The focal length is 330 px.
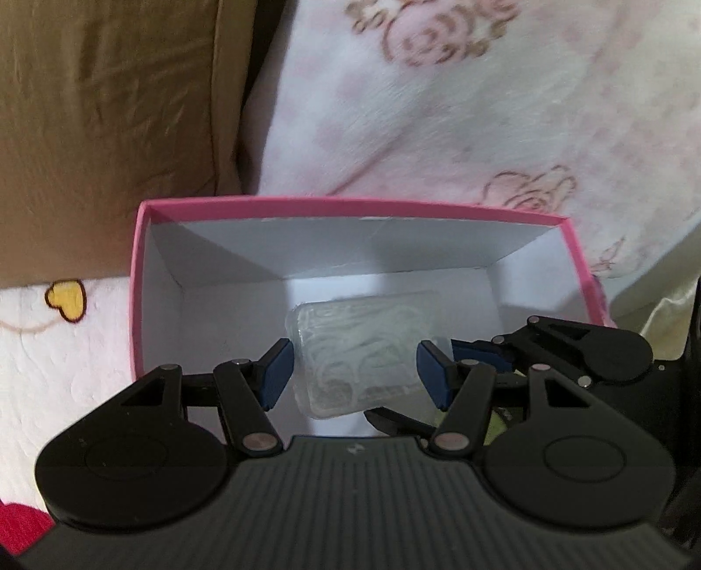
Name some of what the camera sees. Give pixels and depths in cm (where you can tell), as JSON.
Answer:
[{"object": "brown cushion", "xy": [110, 132], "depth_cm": 9.2}, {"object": "pink box", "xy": [351, 204], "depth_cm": 14.5}, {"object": "yellow heart", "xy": [66, 301]}]

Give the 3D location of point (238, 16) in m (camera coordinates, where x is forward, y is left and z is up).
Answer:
(0.098, 0.047, 0.105)

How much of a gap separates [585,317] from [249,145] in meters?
0.265

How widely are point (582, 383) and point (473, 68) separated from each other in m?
0.149

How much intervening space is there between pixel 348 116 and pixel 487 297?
0.719ft

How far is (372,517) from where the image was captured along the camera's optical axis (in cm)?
4.2

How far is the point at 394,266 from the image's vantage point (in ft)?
0.810

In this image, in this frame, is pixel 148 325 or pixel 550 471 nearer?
pixel 550 471

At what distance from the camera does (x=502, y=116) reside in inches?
5.77

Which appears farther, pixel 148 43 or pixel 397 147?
pixel 397 147

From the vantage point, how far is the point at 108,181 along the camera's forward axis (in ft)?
0.357

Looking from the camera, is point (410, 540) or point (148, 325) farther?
point (148, 325)

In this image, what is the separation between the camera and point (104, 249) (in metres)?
0.148

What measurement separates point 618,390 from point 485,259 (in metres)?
0.185

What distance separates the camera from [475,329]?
0.273 m

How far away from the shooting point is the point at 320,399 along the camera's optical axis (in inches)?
5.34

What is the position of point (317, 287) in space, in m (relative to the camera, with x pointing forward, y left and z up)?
(0.233, 0.025, -0.012)

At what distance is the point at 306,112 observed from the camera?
14.5cm
